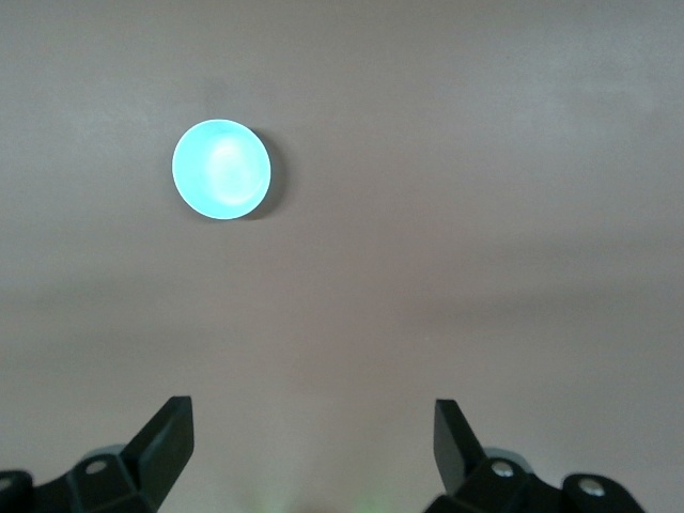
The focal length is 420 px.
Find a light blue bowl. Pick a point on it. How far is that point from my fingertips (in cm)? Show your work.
Where the fingertips would meet: at (317, 408), depth ≈ 16.4 cm
Light blue bowl: at (221, 165), depth ≈ 53.8 cm
Ahead = object depth - fingertip depth = 53.8 - 16.4 = 37.4 cm
Right of the fingertips ≈ -14.9 cm
Down from the fingertips ≈ -18.1 cm
Total distance = √(ahead² + right² + down²) = √(37.4² + (-14.9)² + (-18.1)²) = 44.1 cm
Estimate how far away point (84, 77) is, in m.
0.52
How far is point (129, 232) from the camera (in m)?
0.56
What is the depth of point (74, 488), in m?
0.10
